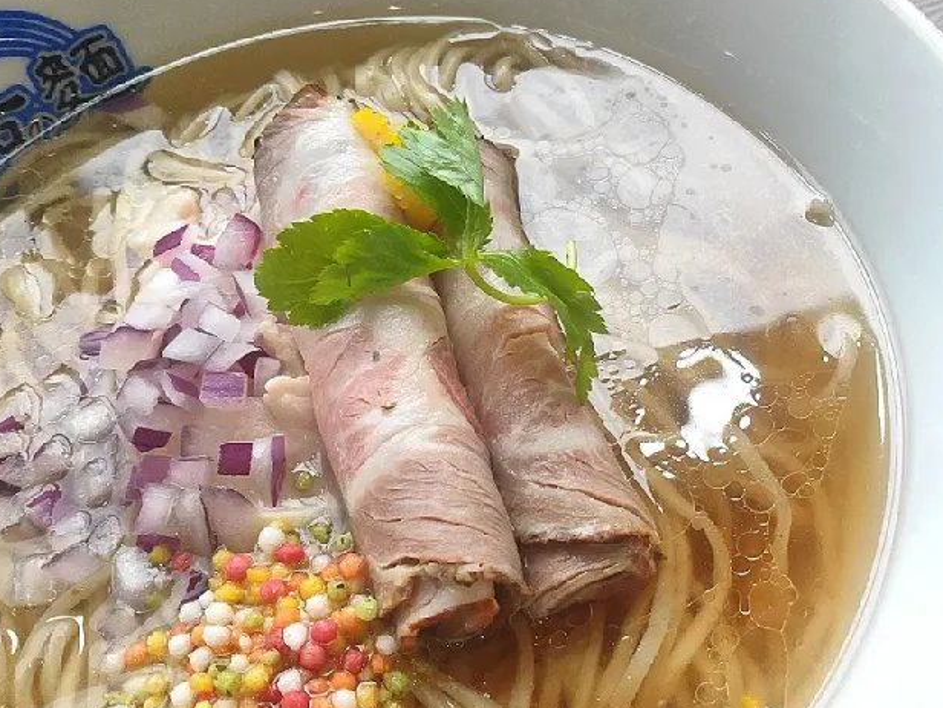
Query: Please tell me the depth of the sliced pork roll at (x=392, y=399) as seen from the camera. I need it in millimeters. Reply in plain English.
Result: The estimated depth of the sliced pork roll at (x=392, y=399) from the camera is 290 millimeters.
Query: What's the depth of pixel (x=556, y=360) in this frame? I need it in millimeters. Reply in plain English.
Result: The camera is separated from pixel (x=556, y=360) by 303 millimeters.
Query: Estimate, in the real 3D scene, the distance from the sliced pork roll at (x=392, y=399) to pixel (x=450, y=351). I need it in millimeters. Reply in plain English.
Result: The segment joining the sliced pork roll at (x=392, y=399) and pixel (x=450, y=351) has a length of 18 millimeters.
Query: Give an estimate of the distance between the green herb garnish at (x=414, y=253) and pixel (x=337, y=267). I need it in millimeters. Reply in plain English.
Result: The green herb garnish at (x=414, y=253) and pixel (x=337, y=267) are 14 millimeters apart.
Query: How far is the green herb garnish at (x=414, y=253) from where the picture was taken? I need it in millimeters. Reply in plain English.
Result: The distance from the camera to the green herb garnish at (x=414, y=253) is 294 millimeters.
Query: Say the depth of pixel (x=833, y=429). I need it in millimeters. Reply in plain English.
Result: The distance between the lens and pixel (x=833, y=429) is 319 millimeters.
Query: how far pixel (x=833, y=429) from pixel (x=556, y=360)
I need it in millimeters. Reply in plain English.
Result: Pixel (x=556, y=360) lies at a distance from pixel (x=833, y=429) of about 58 millimeters.
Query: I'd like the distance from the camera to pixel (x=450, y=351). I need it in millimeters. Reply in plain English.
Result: The estimated depth of pixel (x=450, y=351) from the camera is 303 millimeters.
